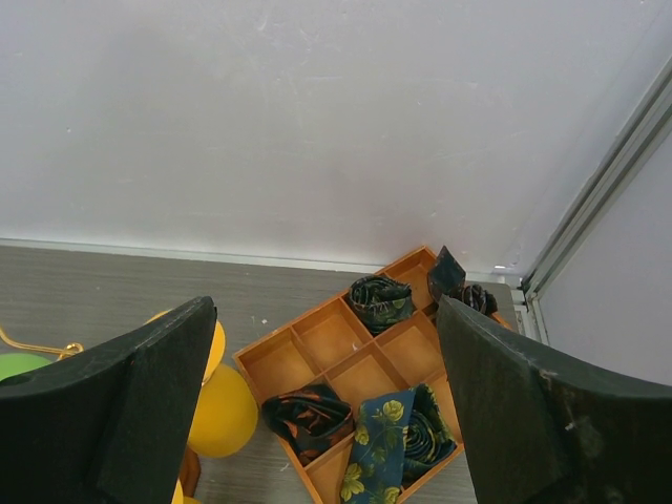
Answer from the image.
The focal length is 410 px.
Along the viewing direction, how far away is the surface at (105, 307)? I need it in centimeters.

Maybe 64.9 centimeters.

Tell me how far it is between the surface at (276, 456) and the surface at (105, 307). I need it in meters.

Looks like 0.360 meters.

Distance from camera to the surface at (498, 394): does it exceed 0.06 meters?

yes

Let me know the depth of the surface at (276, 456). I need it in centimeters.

Close to 52.0 centimeters.

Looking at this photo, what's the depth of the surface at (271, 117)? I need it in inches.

It's about 20.0 inches away.

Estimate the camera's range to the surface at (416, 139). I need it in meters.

It's about 0.514 meters away.

